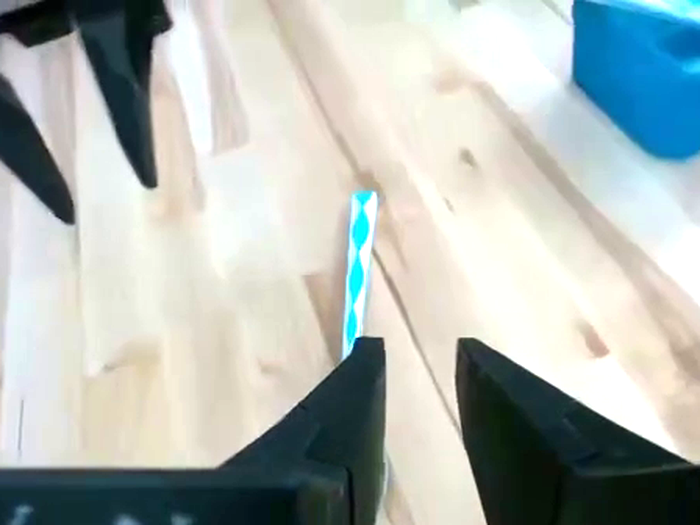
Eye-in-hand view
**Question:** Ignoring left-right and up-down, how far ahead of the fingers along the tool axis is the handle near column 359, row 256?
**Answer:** around 189 millimetres

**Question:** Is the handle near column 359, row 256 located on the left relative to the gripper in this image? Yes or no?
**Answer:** yes

